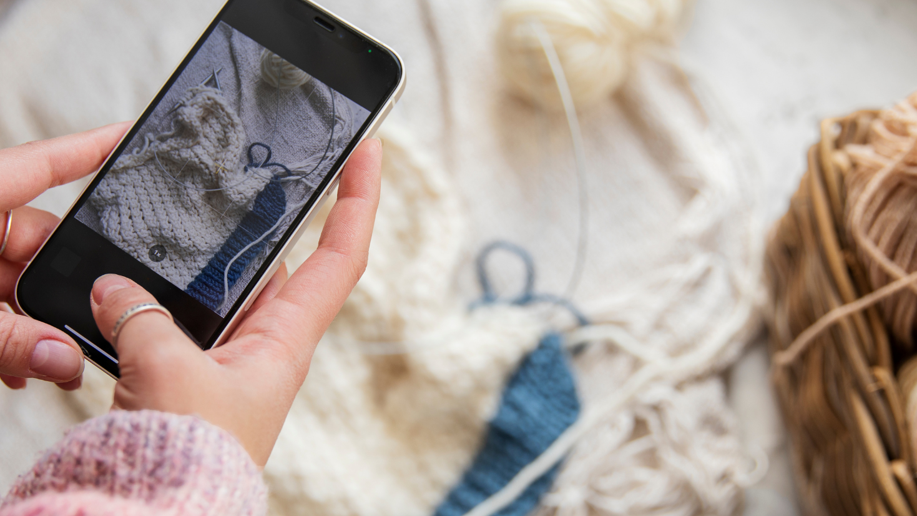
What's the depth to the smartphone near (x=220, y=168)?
~31.2 cm

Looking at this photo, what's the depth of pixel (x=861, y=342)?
~34.1 cm

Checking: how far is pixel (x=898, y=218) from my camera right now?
~32.8 cm

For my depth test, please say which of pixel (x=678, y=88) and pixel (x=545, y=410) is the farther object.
pixel (x=678, y=88)

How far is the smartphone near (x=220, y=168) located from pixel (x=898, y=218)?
~23.6 cm

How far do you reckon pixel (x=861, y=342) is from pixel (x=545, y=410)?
~12.3 cm

